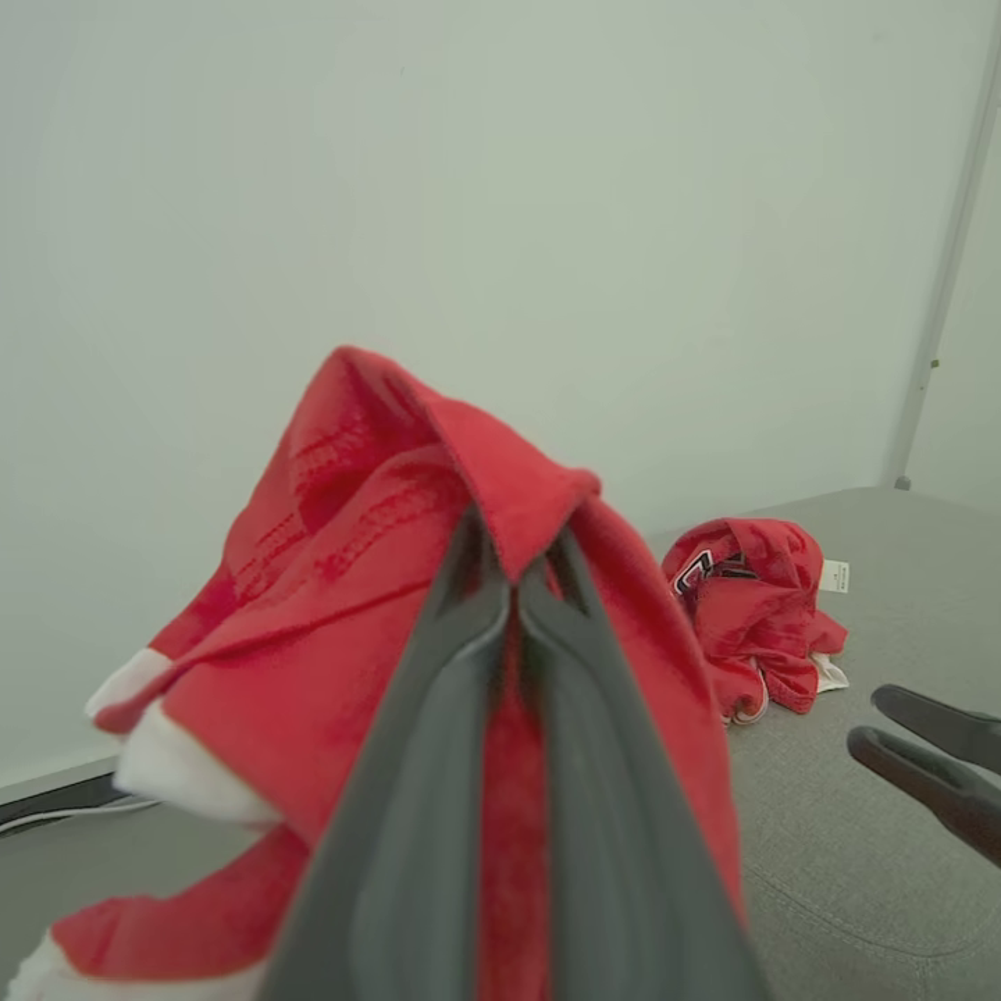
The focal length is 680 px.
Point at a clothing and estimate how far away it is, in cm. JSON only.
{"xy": [744, 565], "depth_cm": 52.6}
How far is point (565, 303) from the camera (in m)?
0.96
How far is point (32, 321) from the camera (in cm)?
60.7
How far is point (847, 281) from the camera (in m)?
1.39
